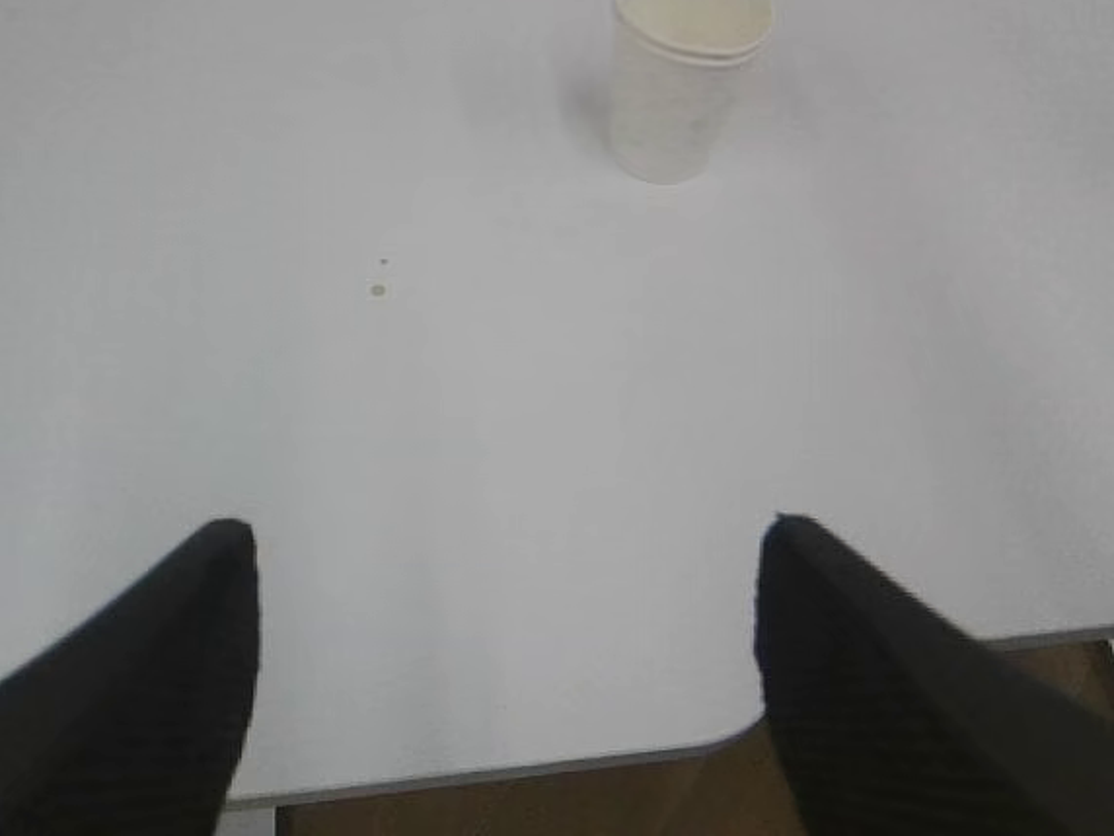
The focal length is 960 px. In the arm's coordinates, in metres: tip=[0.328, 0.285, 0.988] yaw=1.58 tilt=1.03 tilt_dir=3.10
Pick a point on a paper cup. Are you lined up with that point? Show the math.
Paper cup: at (686, 67)
Going straight down, the gripper lands: below the image
Error right in the image ≈ 0.094 m
Error up in the image ≈ 0.311 m
Image right, in the arm's axes = (cos(yaw), sin(yaw)) = (cos(1.58), sin(1.58)) = (-0.009, 1.000)
Image up, in the arm's axes = (-sin(yaw), cos(yaw)) = (-1.000, -0.009)
Move = error right × image right + error up × image up = 0.094 × (-0.009, 1.000) + 0.311 × (-1.000, -0.009) = (-0.312, 0.091) m
New position = tip + move = (0.328, 0.285) + (-0.312, 0.091) = (0.016, 0.376) m
Length of the move = √((-0.312)² + 0.091²) = 0.325 m
Lined up (within 0.02 m)? 0.325 ≥ 0.02, so no
